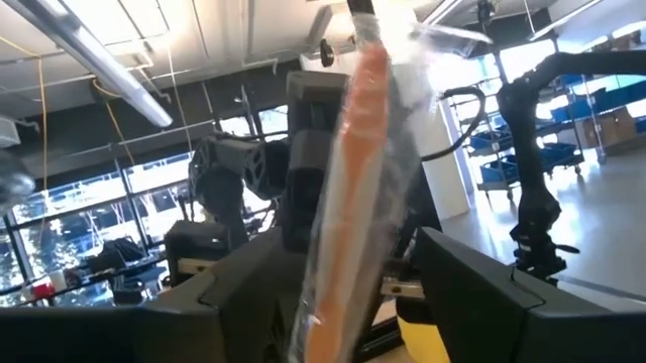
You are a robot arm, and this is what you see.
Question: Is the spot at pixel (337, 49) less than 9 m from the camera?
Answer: Yes.

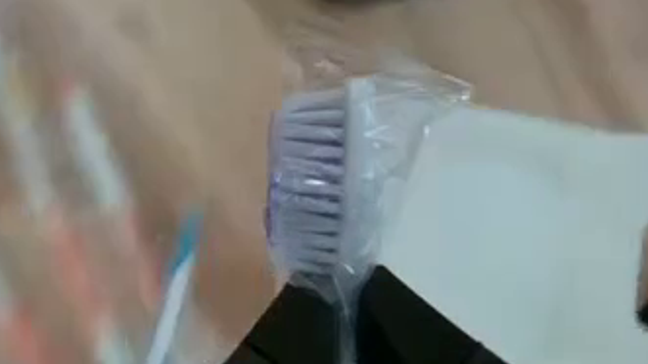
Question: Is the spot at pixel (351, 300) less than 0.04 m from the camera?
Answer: No.

